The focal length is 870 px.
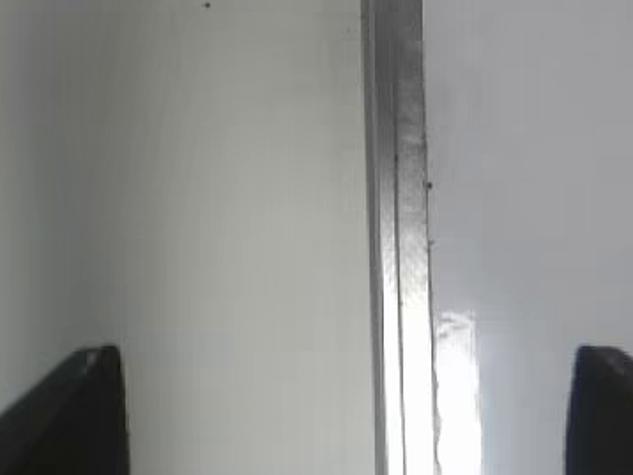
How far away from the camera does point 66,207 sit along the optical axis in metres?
0.307

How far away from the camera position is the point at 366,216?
1.010 ft

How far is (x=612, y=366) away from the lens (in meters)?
0.112

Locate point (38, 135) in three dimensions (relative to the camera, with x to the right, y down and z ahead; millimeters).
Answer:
(-98, -36, 304)

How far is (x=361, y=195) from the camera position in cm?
30.7

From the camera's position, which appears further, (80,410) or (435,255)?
(435,255)

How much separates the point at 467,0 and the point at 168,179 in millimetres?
121

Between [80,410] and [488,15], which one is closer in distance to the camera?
[80,410]

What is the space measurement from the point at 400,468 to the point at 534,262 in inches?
3.41

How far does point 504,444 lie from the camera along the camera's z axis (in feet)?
1.028

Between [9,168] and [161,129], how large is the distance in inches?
2.17

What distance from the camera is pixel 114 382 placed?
0.117 metres

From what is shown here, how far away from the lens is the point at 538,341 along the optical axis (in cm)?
31.0

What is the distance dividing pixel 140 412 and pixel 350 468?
0.078 meters

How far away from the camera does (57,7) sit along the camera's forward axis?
0.300 m

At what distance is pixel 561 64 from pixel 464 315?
0.307 ft

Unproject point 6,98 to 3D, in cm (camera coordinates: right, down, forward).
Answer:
(-10.9, -4.9, 30.3)

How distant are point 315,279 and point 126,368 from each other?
74 mm

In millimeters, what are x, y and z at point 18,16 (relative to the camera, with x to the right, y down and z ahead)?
(-104, -77, 300)

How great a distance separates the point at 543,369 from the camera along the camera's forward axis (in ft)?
1.019
